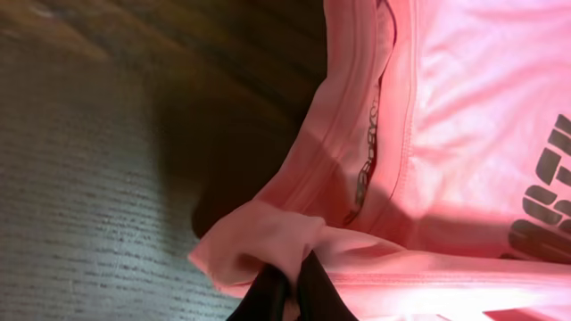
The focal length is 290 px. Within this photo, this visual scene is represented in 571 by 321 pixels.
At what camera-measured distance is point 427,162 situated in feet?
0.505

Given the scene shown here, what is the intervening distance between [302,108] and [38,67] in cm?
10.1

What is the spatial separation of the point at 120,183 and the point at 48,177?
2.5cm

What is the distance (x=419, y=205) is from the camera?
155 mm

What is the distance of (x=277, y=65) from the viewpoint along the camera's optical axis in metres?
0.126

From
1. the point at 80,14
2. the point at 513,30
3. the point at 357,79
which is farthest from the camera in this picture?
the point at 513,30

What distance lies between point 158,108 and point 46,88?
39 mm

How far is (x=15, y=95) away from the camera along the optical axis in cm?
10.3

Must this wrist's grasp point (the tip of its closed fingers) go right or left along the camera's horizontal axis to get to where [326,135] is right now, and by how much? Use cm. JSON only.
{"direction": "right", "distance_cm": 1.9}

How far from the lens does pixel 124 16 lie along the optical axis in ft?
0.357

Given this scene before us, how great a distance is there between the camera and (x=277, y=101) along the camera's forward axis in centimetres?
12.8

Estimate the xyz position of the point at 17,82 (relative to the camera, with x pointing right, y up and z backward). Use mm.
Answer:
(-97, 28, -103)

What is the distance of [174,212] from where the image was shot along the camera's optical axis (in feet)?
0.401

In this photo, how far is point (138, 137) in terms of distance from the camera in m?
0.115

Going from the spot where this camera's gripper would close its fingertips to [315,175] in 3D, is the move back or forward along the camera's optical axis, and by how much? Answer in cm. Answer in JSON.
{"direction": "forward", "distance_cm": 3.8}

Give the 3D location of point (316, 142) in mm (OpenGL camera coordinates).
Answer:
(13, 9, -132)

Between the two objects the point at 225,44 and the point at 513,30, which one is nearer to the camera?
the point at 225,44

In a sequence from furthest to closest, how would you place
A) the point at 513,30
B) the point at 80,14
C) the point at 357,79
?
the point at 513,30 > the point at 357,79 > the point at 80,14

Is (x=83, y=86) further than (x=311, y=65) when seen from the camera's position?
No

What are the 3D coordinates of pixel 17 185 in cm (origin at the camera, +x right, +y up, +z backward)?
(-10.1, -0.9, -10.7)

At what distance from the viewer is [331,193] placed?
0.137m

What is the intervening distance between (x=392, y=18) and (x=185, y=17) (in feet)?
0.304

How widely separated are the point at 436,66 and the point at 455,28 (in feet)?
0.076

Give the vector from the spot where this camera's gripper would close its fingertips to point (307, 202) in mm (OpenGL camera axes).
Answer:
(10, 15, -37)

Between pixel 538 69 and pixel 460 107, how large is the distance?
6.4cm

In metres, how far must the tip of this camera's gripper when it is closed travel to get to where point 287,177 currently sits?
0.044
